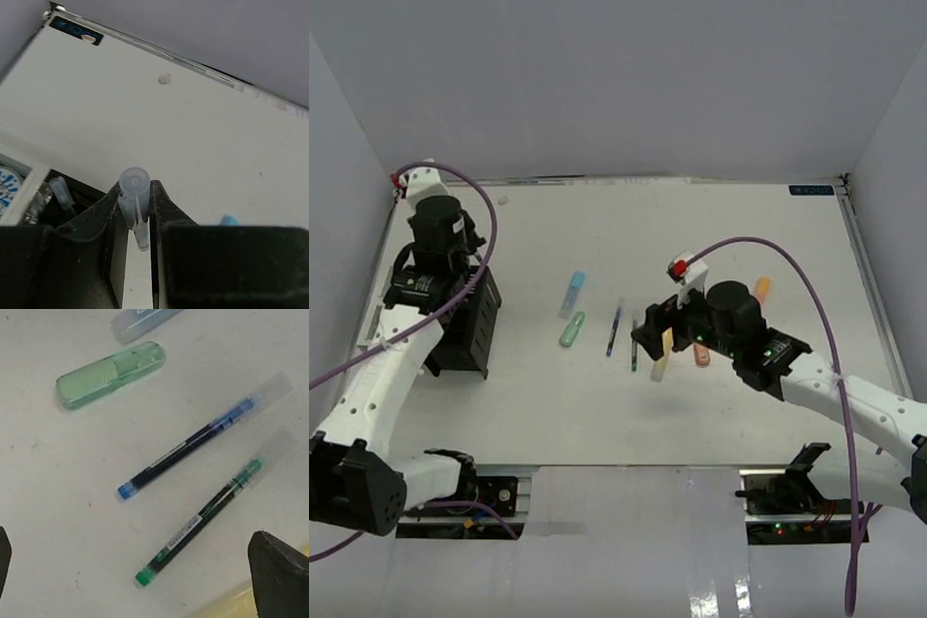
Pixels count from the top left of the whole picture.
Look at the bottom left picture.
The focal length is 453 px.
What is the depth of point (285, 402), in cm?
31.5
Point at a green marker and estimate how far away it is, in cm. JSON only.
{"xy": [110, 376], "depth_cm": 33.7}
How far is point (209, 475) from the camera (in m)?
0.312
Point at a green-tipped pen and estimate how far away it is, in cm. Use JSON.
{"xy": [204, 513], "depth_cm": 29.9}
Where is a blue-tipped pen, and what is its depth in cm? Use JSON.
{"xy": [198, 435], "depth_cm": 31.4}
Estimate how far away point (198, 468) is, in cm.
31.5
